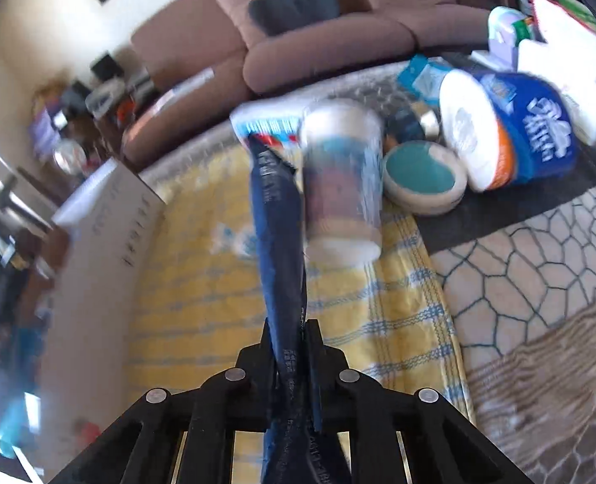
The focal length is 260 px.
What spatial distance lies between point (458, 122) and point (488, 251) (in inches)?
4.21

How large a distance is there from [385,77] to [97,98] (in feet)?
3.838

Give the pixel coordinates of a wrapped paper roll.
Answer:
(511, 130)

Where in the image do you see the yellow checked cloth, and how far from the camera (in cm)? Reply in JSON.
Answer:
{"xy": [196, 307], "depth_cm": 23.1}

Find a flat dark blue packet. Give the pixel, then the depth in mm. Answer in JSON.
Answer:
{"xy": [280, 231], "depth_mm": 111}

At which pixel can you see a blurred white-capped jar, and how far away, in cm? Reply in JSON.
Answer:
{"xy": [343, 176], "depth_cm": 18.1}

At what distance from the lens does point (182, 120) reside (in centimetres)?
81.3

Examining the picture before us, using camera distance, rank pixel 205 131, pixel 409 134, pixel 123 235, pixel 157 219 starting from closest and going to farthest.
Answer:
1. pixel 409 134
2. pixel 123 235
3. pixel 157 219
4. pixel 205 131

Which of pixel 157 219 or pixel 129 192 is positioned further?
pixel 157 219

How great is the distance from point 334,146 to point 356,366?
6.30 inches

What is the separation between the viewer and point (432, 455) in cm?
4.1

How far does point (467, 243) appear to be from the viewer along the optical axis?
174 millimetres

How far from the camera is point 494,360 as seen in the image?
12.2 cm

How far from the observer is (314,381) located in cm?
7.6

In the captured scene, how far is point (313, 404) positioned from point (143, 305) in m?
0.267

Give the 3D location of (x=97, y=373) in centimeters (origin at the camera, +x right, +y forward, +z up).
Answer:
(-19.9, 17.2, -12.7)

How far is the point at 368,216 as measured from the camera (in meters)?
0.178

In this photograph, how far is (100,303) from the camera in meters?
0.207

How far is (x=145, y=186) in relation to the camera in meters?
0.324

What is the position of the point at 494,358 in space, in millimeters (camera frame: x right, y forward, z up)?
(133, 123, -75)

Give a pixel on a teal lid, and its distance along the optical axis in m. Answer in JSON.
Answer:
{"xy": [422, 172], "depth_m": 0.203}

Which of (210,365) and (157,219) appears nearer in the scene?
(210,365)
